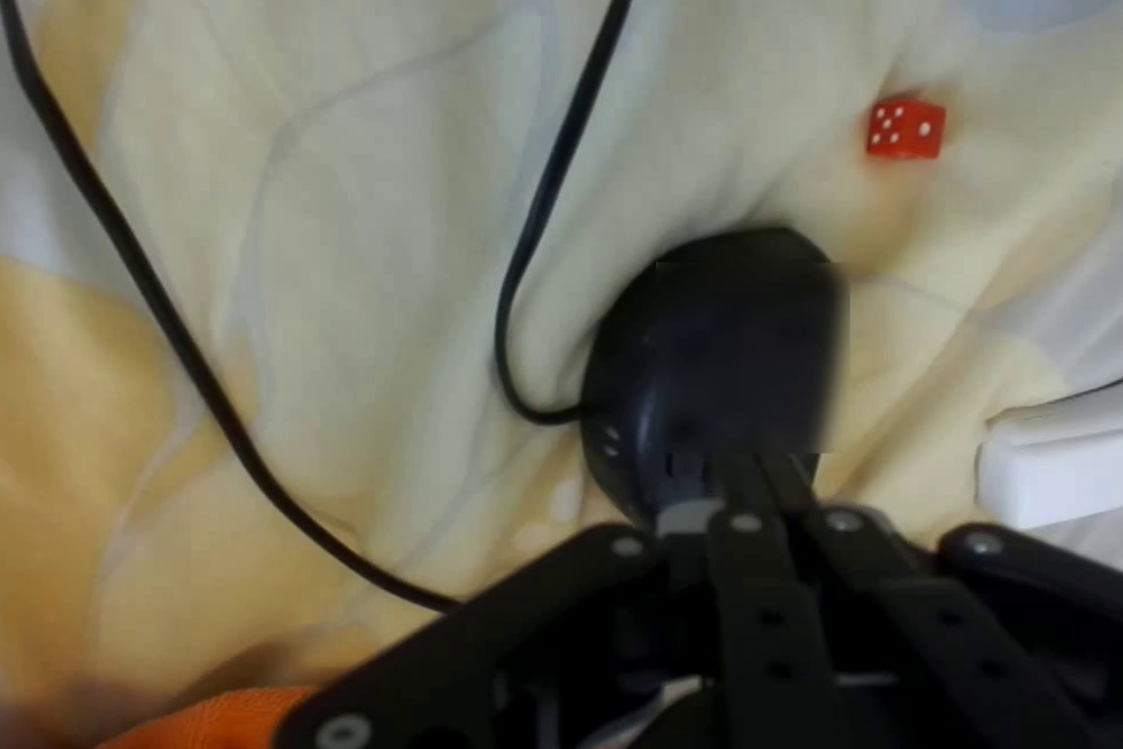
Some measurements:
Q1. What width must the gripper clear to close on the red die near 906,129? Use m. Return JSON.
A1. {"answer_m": 0.022}

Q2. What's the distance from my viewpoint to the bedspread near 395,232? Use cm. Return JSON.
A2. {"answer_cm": 21.5}

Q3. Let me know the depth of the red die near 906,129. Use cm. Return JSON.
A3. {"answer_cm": 24.1}

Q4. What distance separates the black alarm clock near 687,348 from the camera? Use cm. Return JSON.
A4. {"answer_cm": 22.1}

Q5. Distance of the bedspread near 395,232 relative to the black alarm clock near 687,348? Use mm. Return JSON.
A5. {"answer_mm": 81}

